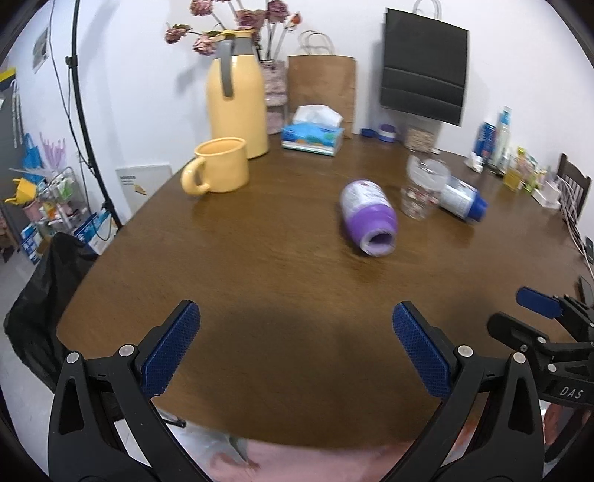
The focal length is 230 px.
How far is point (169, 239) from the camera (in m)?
0.30
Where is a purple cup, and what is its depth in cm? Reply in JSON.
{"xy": [367, 217], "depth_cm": 25.1}
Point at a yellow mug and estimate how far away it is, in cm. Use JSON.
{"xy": [219, 170], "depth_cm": 36.3}
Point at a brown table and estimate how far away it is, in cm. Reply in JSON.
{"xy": [260, 296], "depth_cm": 23.5}
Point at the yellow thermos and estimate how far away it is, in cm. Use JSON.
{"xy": [237, 100], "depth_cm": 40.5}
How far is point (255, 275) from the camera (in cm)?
25.6
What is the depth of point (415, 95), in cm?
48.4
